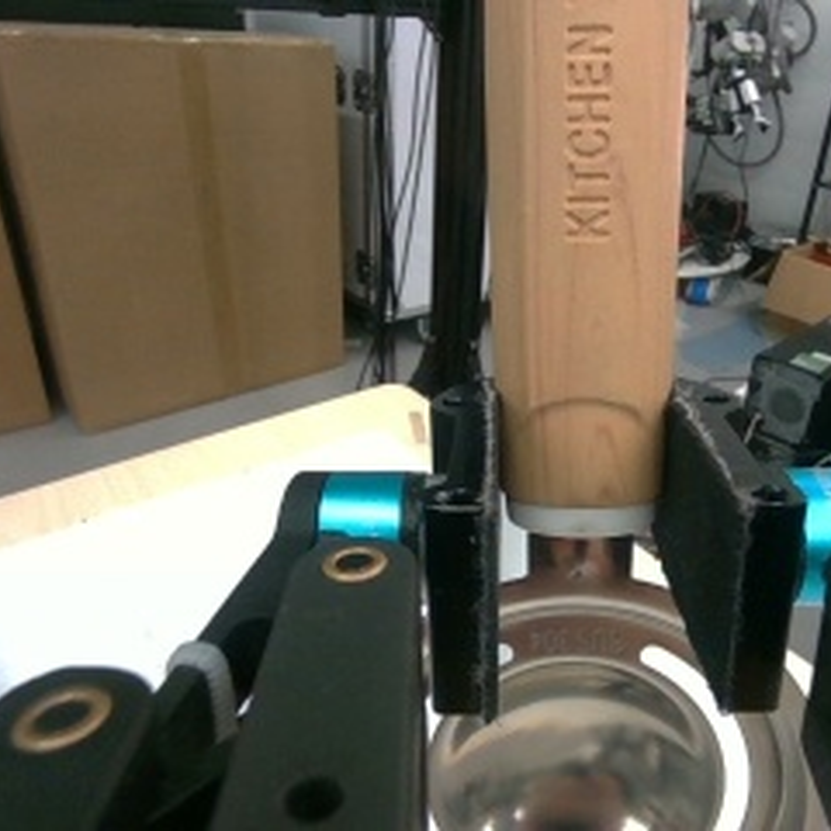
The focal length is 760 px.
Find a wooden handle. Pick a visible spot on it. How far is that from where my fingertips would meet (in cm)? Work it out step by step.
Where the fingertips would meet: pixel (561, 458), depth ≈ 11.2 cm
Wooden handle: pixel (583, 223), depth ≈ 9.1 cm
Forward = object depth - fingertip depth = 9.1 - 11.2 = -2.1 cm
Right of the fingertips ≈ 0.1 cm
Down from the fingertips ≈ -3.0 cm
Straight-line distance = √(forward² + right² + down²) = √((-2.1)² + 0.1² + (-3.0)²) = 3.7 cm
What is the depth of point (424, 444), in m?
0.71
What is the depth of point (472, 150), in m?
1.30
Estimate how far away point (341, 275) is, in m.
2.17
